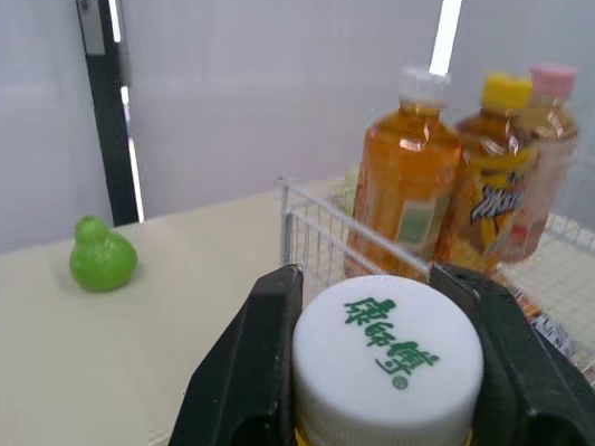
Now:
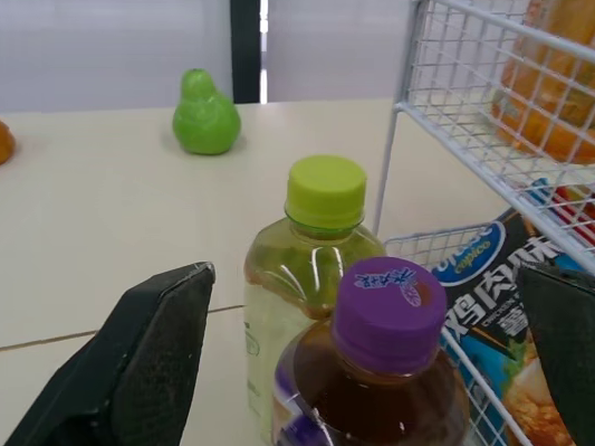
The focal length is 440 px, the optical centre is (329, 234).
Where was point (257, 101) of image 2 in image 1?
[136, 216]
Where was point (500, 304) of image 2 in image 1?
hidden
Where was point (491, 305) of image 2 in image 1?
hidden
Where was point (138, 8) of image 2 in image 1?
[2, 150]
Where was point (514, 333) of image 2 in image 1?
hidden
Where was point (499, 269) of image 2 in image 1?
hidden
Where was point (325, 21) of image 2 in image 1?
[189, 133]
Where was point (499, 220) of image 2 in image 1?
hidden
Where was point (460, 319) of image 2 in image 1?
hidden
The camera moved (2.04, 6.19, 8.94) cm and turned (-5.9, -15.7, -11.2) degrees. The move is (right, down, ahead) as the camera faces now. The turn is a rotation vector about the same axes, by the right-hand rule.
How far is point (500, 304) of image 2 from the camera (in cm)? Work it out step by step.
Same point in image 1: hidden, so can't triangulate
Depth by eye ≈ 22.6 cm
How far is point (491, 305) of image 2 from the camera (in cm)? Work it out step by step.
Same point in image 1: hidden, so can't triangulate
Depth by eye ≈ 22.9 cm
